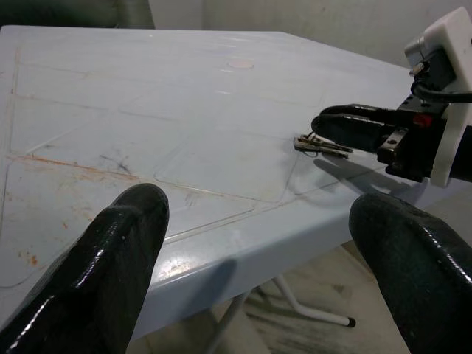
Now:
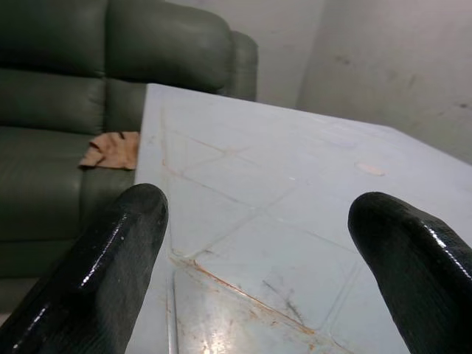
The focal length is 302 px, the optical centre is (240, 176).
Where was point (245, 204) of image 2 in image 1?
[97, 108]
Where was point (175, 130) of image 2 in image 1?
[31, 63]
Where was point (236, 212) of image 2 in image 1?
[86, 116]
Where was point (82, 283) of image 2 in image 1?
on the gripper
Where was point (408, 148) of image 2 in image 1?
[289, 44]
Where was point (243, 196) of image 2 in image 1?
[98, 103]
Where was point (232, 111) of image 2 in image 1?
[106, 40]
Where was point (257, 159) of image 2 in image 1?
[121, 74]
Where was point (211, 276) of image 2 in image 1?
[47, 161]
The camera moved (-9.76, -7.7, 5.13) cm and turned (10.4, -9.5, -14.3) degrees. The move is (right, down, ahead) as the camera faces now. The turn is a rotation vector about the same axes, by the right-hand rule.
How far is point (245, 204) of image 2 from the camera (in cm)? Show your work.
Same point in image 1: (97, 108)
Lens distortion: small
With the camera's turn undone = (97, 108) rotated by (-10.4, 9.5, 14.3) degrees = (170, 141)
Disparity in x = 170 - 245 = -75 px
Pixels from centre = 170 - 240 = -70 px
Depth = (focal length * move right - pixels from centre * move ahead) / disparity = (302 * (-9.76) - (-70) * 5.13) / (-75) = (-2947.52 - (-359.1)) / (-75) = -2588.42 / (-75) = 34.5 cm
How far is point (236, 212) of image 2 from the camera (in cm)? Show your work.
Same point in image 1: (86, 116)
Lens distortion: small
With the camera's turn undone = (86, 116) rotated by (-10.4, 9.5, 14.3) degrees = (158, 146)
Disparity in x = 158 - 236 = -78 px
Pixels from centre = 158 - 240 = -82 px
Depth = (focal length * move right - pixels from centre * move ahead) / disparity = (302 * (-9.76) - (-82) * 5.13) / (-78) = (-2947.52 - (-420.66)) / (-78) = -2526.86 / (-78) = 32.4 cm
